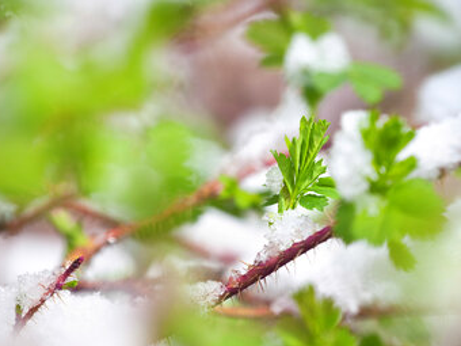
**Question:** Guess how far the reddish brown branch at [273, 263] is from the lens.
**Answer:** 19.8 cm.

**Question:** how far away is the blurred branch at [48, 293] from the camera in this shot
**Answer:** 19.5 cm.

**Question:** What depth does the camera see the green leaf at [304, 168] at?
**Answer:** 18.4 cm.

**Question:** please estimate depth for the green leaf cluster at [392, 197]
**Answer:** 23.3 cm.

**Question:** Which of these two is further from the camera: pixel [137, 185], pixel [435, 170]?
**Answer:** Pixel [137, 185].

